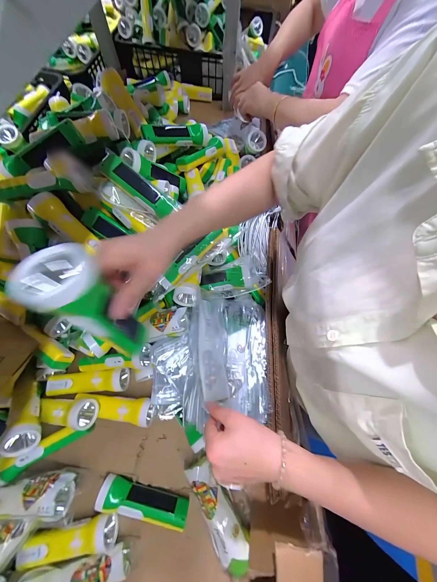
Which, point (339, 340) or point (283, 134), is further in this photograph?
point (283, 134)

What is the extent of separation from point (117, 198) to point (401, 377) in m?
0.47

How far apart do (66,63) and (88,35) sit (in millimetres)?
148

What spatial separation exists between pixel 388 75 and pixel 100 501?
2.297 ft

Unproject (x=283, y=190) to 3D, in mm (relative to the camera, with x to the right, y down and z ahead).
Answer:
(90, -139, 296)

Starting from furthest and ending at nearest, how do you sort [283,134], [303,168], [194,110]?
[194,110] → [283,134] → [303,168]

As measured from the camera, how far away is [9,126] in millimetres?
508

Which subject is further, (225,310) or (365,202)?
(225,310)

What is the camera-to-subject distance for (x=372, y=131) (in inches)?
7.50

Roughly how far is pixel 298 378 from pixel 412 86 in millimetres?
316

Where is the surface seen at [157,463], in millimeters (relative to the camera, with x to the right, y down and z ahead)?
(-125, 354, 438)

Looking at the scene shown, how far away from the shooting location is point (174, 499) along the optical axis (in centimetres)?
41.0

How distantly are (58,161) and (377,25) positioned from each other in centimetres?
63.8

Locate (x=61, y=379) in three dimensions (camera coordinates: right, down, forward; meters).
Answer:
(-0.332, 0.187, 0.454)

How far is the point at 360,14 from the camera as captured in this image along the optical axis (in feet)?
1.26

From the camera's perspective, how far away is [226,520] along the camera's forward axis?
374mm

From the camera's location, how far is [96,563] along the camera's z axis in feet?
1.19

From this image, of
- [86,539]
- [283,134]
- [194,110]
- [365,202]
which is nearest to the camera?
[365,202]

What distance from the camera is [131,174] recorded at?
397 mm

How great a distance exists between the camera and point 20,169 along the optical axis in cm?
40.2

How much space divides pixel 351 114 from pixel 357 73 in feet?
0.95

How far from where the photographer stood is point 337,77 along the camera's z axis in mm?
484
